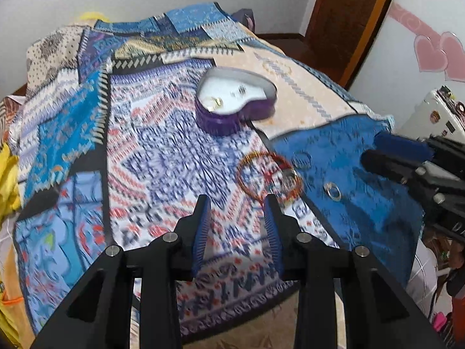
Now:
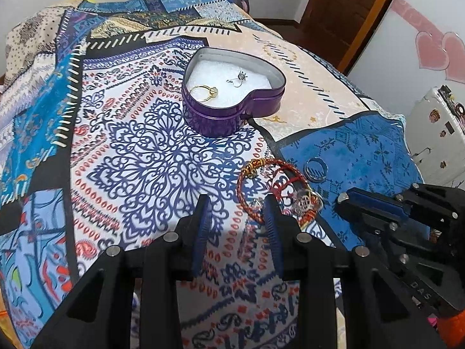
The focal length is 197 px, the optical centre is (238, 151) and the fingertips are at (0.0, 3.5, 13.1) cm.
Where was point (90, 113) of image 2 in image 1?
[120, 119]
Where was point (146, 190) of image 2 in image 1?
[167, 174]
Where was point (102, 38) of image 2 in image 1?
[125, 59]
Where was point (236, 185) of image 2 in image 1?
[236, 171]
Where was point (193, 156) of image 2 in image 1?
[204, 150]
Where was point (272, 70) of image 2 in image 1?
[267, 84]
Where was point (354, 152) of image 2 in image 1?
[336, 146]
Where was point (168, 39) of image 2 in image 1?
[181, 61]
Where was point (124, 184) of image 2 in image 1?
[150, 170]
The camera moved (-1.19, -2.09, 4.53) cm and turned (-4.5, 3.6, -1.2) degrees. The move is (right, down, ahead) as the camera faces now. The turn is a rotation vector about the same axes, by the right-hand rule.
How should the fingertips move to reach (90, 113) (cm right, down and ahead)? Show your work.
In image 1: (120, 119)
Lens distortion: too large to triangulate
Depth ≈ 15.0 cm
Right of the camera ≈ -14.5 cm
Down from the camera ≈ -3.7 cm
From the fingertips = (right, down, depth) - fingertips = (-14.5, -3.7, 15.0) - (0.0, 3.5, 13.1) = (-14.5, -7.2, 1.9) cm
Between the fingers? no
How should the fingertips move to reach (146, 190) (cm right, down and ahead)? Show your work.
In image 1: (167, 174)
Lens distortion: large, but it has little effect on this depth
With the camera's turn undone = (167, 174) rotated by (4.5, -3.6, 1.2) degrees = (153, 157)
Shift in y = 157 - 190 = -33 px
Pixels from centre = 157 - 151 = 6 px
Depth = (focal length · move down - pixels from centre · move ahead) / shift = (197 · (-2.09) - 6 · 4.53) / (-33) = (-411.73 - 27.18) / (-33) = -438.91 / (-33) = 13.3 cm
Right of the camera ≈ -6.8 cm
Down from the camera ≈ 3.0 cm
From the fingertips = (right, down, depth) - fingertips = (-6.8, 3.0, 13.3) - (0.0, 3.5, 13.1) = (-6.8, -0.5, 0.2) cm
Between the fingers? no
